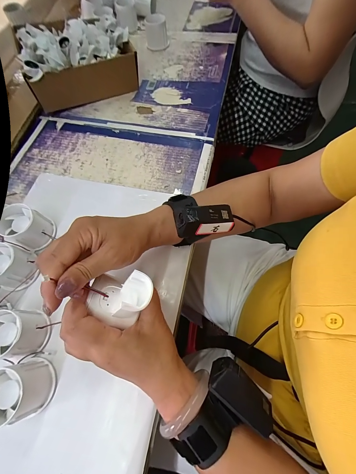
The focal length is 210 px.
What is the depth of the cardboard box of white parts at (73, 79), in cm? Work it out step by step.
Edges: (22, 75), (138, 75)
Real size ~ 24.3 cm
Size in pixels = 138 - 22 = 116 px
Distance from the camera = focal length * real size / size in pixels = 210 * 24.3 / 116 = 44.0 cm
